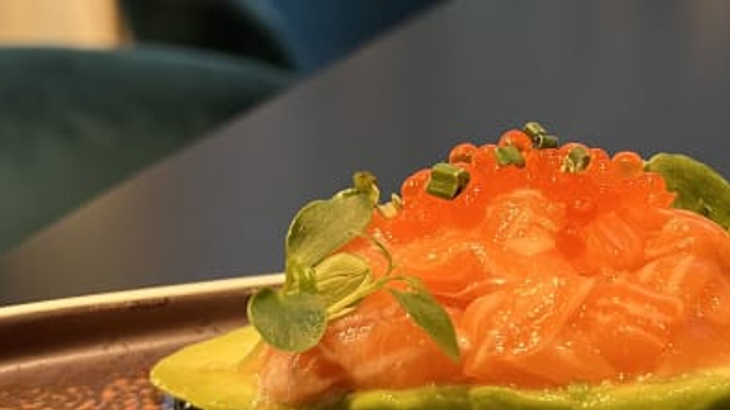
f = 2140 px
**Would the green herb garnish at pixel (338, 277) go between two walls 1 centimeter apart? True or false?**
false

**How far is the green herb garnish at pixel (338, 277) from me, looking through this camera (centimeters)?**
That's 33.8 centimeters.

